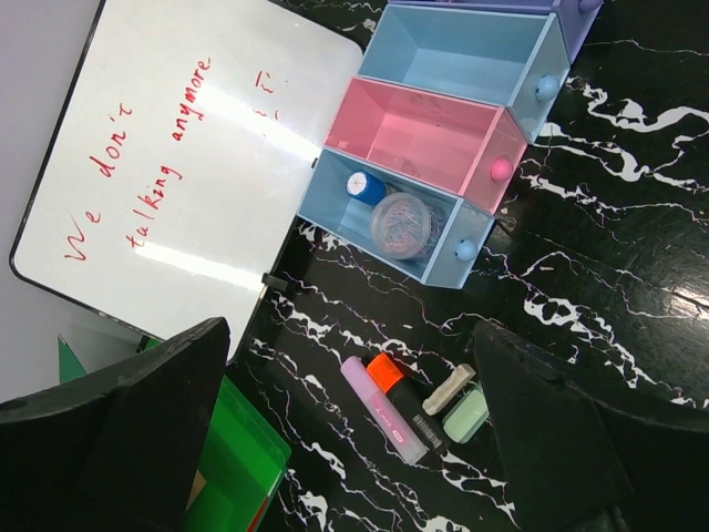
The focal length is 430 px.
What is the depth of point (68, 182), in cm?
50.2
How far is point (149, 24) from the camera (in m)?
0.479
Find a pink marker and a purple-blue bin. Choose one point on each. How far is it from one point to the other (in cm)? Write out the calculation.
Pink marker: at (392, 423), depth ~ 40.7 cm
Purple-blue bin: at (574, 27), depth ~ 34.8 cm
Difference in the image plane ~ 37.2 cm
Depth difference = 40.7 - 34.8 = 5.9 cm
Straight-line distance = sqrt(difference in the image plane**2 + depth difference**2) = sqrt(37.2**2 + 5.9**2) = 37.7 cm
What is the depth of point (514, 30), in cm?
35.4
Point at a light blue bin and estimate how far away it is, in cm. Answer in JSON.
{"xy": [328, 207], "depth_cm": 46.9}
